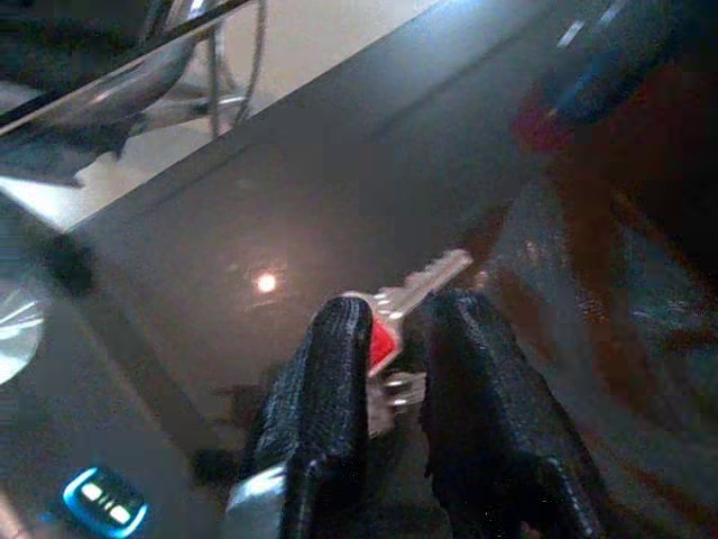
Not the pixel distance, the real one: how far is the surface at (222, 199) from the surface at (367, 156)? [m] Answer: about 0.089 m
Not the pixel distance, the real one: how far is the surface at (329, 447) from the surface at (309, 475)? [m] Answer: about 0.005 m
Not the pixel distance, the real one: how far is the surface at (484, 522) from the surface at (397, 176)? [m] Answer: about 0.226 m
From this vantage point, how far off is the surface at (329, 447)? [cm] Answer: about 6.2 cm
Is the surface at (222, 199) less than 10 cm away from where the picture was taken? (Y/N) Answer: N
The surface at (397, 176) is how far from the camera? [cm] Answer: about 27.2 cm
